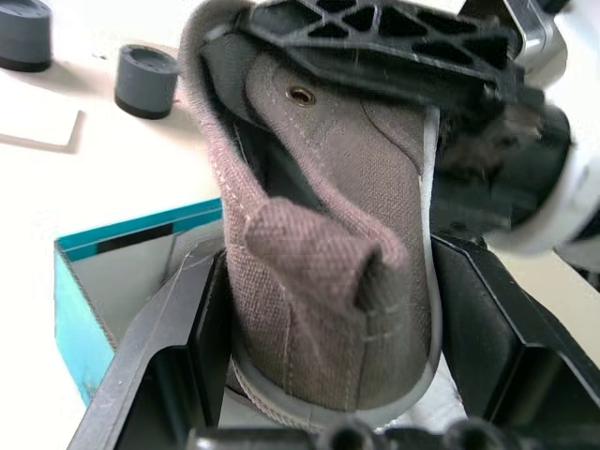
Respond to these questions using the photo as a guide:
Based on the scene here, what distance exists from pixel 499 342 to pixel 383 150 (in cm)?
4.9

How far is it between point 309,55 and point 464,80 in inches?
1.42

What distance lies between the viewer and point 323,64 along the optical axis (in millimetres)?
86

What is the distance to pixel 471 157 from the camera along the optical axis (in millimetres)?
107

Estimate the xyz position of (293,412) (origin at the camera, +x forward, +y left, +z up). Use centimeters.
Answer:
(7.1, 0.1, -3.7)

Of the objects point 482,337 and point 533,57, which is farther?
point 533,57

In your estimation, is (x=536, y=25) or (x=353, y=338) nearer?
(x=353, y=338)

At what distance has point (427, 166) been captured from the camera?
91 mm

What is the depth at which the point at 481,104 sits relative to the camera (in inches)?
3.46

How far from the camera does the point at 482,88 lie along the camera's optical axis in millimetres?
85

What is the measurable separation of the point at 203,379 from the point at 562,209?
0.11m

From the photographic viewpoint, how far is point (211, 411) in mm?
68

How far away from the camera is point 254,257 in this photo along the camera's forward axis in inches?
2.54

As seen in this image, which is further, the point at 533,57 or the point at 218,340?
the point at 533,57

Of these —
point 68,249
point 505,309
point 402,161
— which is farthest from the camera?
point 68,249

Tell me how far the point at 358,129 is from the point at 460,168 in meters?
0.04

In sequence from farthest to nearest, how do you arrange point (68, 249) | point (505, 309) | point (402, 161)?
point (68, 249), point (402, 161), point (505, 309)

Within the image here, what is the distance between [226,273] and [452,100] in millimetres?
67

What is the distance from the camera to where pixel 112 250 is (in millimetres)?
179

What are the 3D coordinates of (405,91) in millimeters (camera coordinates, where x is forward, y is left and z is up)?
(87, -25, 32)

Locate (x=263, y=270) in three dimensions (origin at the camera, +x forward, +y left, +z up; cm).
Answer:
(6.7, 0.7, -0.8)

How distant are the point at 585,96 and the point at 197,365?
12.0 centimetres

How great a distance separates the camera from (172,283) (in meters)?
0.07
